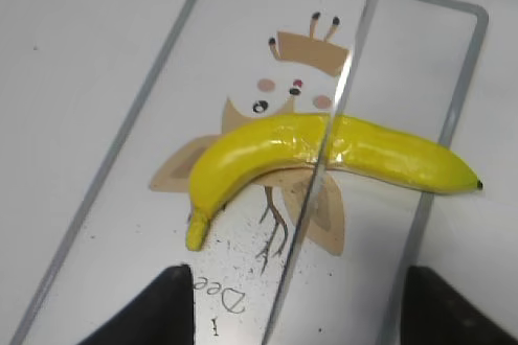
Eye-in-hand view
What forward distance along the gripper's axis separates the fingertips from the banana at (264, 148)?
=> About 20 cm
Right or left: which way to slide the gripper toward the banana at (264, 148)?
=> Left
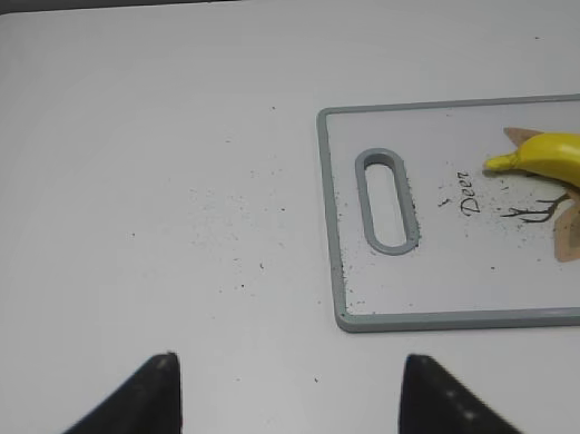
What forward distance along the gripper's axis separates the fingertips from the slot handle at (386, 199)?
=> About 31 cm
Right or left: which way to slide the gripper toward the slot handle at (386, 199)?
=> Right
